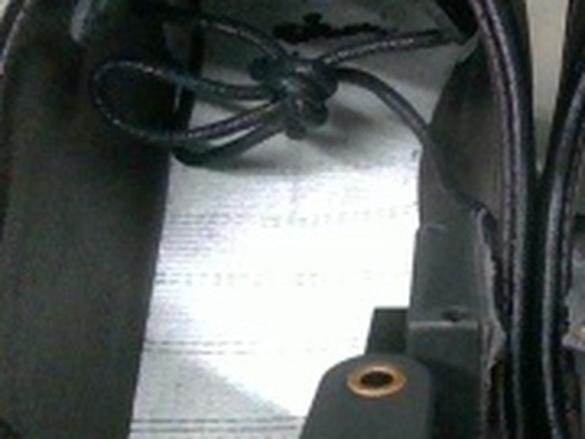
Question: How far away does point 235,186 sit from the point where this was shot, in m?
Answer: 0.205 m

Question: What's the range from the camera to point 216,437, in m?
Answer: 0.180 m

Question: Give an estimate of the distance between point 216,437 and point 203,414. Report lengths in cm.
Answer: 0.7 cm

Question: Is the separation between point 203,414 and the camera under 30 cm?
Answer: yes

